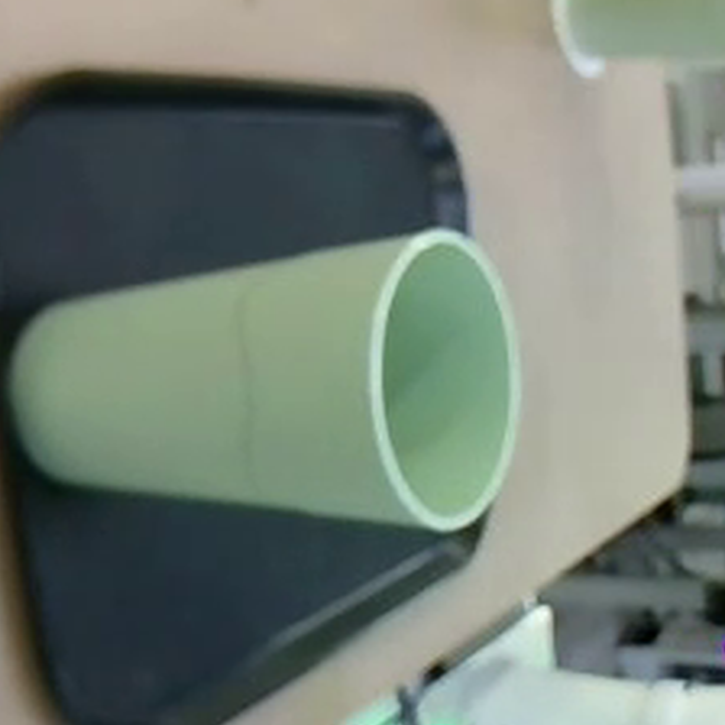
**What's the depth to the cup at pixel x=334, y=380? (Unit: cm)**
Around 30.8 cm

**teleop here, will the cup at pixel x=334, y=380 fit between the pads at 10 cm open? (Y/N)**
Y

